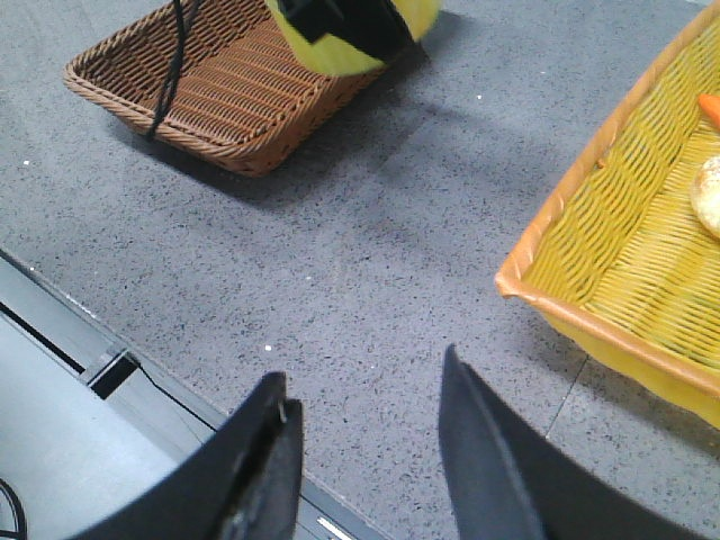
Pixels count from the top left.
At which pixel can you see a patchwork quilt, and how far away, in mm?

I'd need a view that shows the patchwork quilt, and this one doesn't.

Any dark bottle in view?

No

From the camera, how far is the yellow basket located at (630, 271)?

About 369 millimetres

